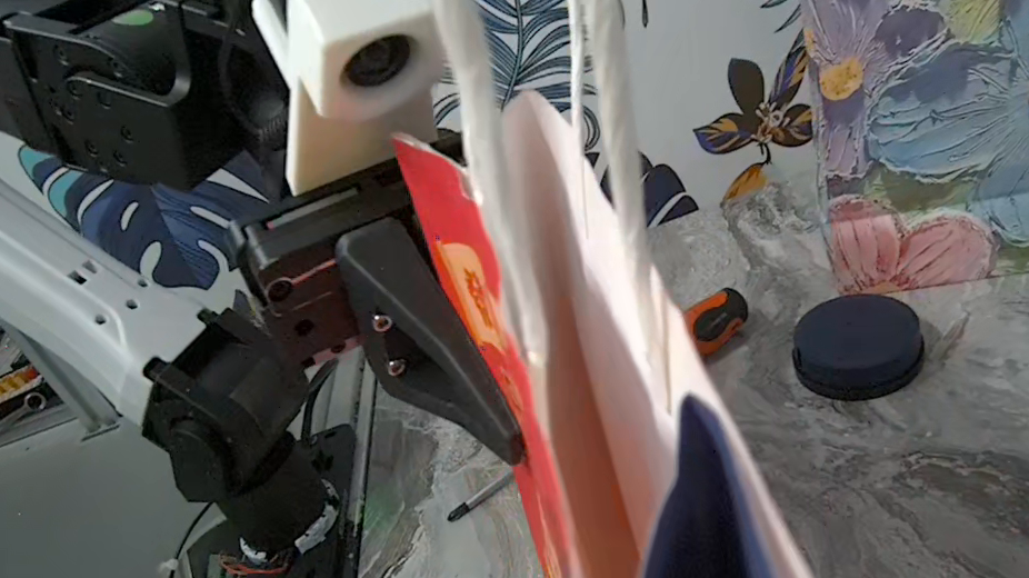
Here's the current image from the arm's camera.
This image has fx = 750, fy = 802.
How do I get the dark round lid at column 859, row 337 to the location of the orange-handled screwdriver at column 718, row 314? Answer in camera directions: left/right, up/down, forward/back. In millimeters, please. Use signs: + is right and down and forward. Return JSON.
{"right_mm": -80, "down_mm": -21, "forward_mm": 61}
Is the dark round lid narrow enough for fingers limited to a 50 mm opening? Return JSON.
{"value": false}
